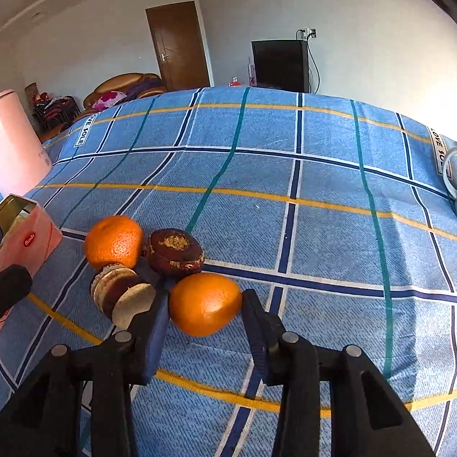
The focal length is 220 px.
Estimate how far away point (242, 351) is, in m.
0.108
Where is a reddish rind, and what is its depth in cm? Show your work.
Position in the image: (175, 253)
Endpoints: (146, 253), (203, 253)
Apparent size = 203 - 146 = 57 px
Real size ≈ 3.6 cm
Distance from the camera = focal length × real size / apparent size = 220 × 3.6 / 57 = 13.9 cm
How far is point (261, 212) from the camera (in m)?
0.175
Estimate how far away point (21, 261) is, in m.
0.156
